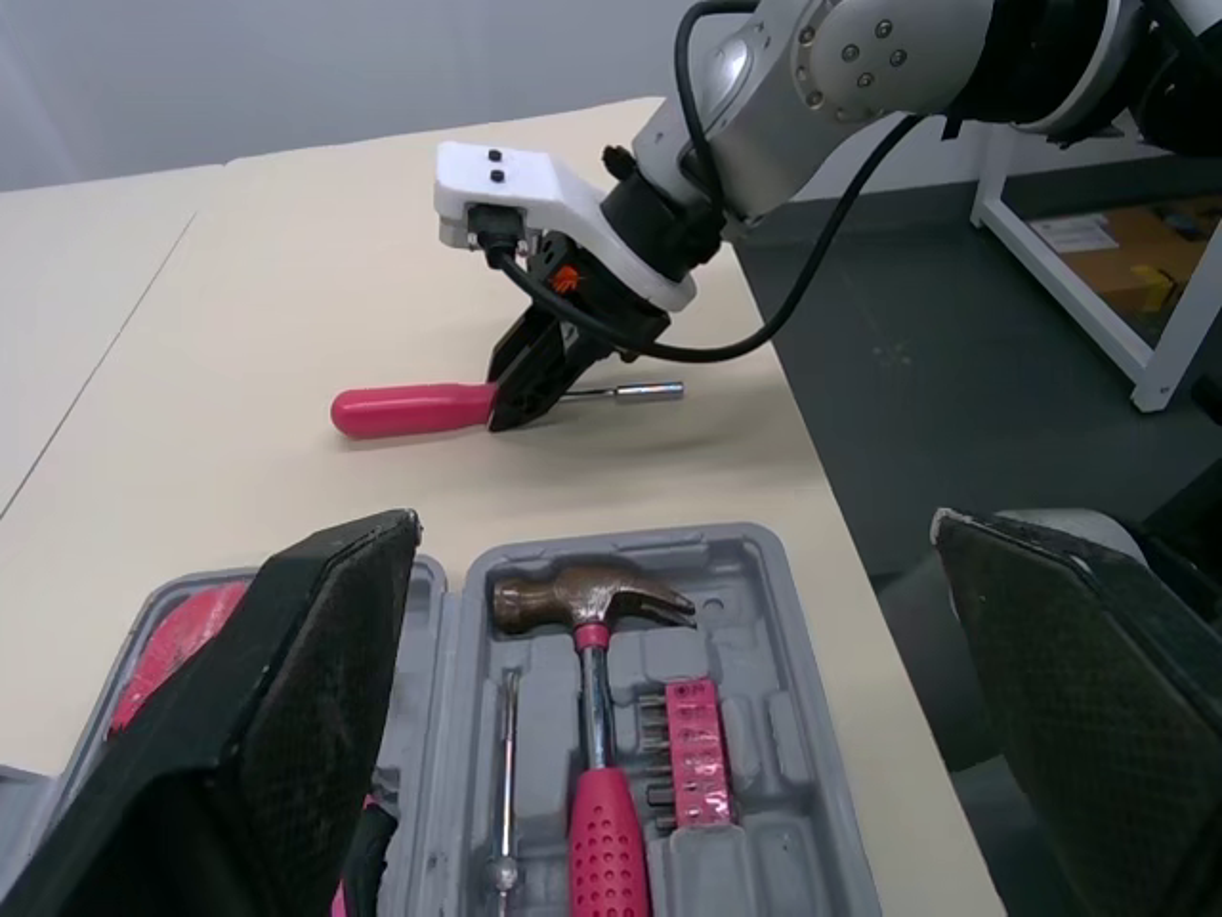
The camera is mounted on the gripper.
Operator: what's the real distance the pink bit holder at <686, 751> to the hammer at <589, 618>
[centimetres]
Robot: They're about 5.7 cm apart.
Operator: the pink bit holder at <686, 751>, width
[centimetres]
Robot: Around 1.7 cm across.
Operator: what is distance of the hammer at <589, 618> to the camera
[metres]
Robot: Around 0.262 m.
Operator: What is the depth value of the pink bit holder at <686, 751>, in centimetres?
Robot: The camera is 22.8 cm from the pink bit holder at <686, 751>.
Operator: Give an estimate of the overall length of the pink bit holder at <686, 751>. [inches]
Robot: Probably 1.8 in.
